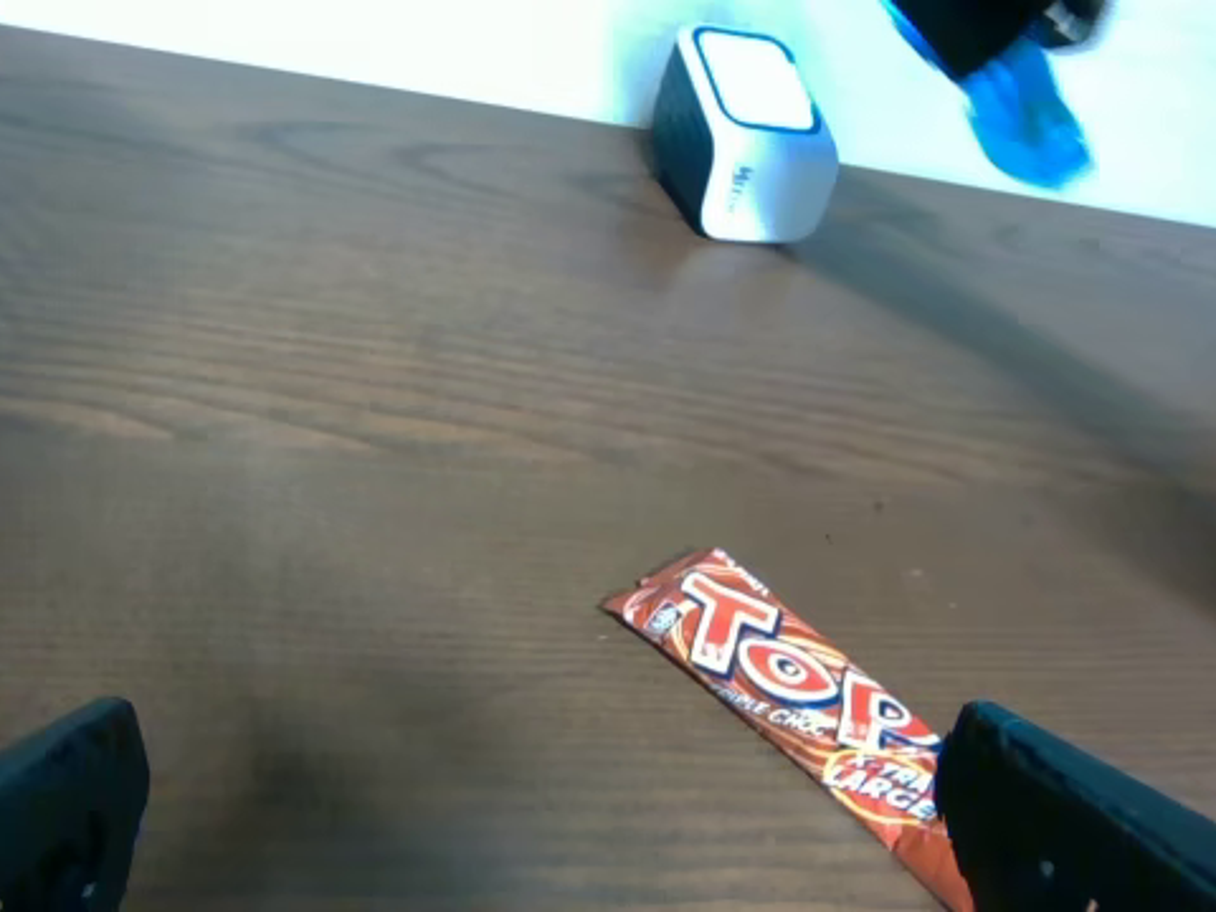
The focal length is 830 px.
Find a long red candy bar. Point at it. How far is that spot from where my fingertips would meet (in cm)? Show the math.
Where the fingertips would meet: at (529, 749), depth ≈ 9.5 cm
Long red candy bar: at (697, 609), depth ≈ 28.3 cm
Ahead = object depth − fingertip depth = 28.3 − 9.5 = 18.8 cm
Right of the fingertips ≈ 5.6 cm
Down from the fingertips ≈ 1.8 cm
Total distance = √(ahead² + right² + down²) = √(18.8² + 5.6² + 1.8²) = 19.7 cm
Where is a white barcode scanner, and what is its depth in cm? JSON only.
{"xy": [743, 143], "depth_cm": 46.4}
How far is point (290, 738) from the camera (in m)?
0.233
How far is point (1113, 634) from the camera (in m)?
0.336
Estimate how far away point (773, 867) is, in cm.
23.6
